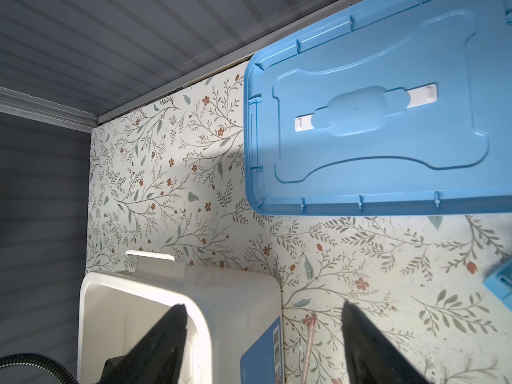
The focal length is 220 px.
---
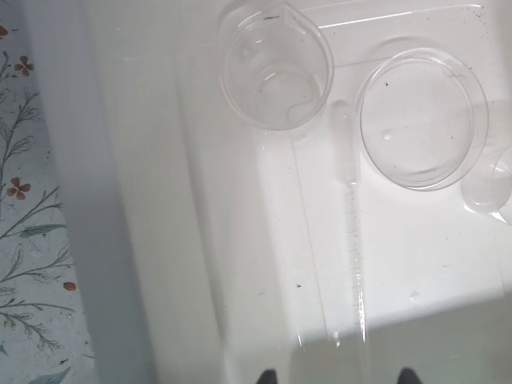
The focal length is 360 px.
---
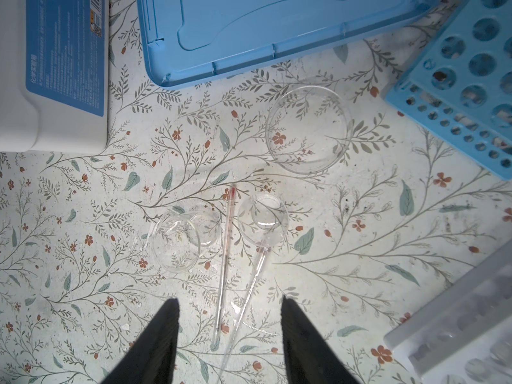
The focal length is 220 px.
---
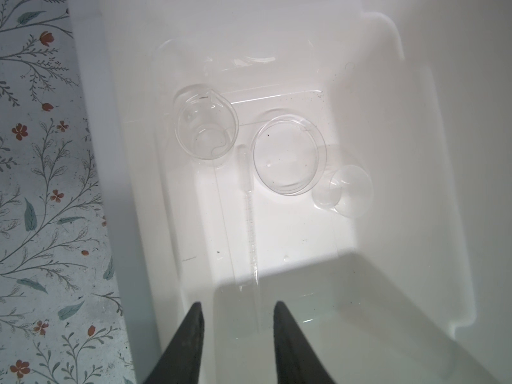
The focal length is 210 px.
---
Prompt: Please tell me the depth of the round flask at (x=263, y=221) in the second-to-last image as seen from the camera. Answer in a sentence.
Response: The distance between the lens and the round flask at (x=263, y=221) in the second-to-last image is 27.1cm.

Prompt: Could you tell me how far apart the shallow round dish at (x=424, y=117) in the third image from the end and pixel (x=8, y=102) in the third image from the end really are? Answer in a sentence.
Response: The estimated distance from pixel (x=8, y=102) in the third image from the end to the shallow round dish at (x=424, y=117) in the third image from the end is 28.3cm.

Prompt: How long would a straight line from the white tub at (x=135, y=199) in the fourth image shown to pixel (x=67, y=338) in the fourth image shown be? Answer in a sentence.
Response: Between the white tub at (x=135, y=199) in the fourth image shown and pixel (x=67, y=338) in the fourth image shown, the distance is 26.6cm.

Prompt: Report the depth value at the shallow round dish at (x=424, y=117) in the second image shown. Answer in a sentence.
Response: From where the picture was taken, the shallow round dish at (x=424, y=117) in the second image shown is about 23.8cm away.

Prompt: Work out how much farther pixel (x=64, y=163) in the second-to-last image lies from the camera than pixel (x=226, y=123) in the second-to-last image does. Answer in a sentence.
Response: Taking pixel (x=226, y=123) in the second-to-last image as the reference, pixel (x=64, y=163) in the second-to-last image is farther away by 4.5cm.

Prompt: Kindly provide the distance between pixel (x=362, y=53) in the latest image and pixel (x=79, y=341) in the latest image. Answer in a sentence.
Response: From pixel (x=362, y=53) in the latest image to pixel (x=79, y=341) in the latest image it is 42.1cm.

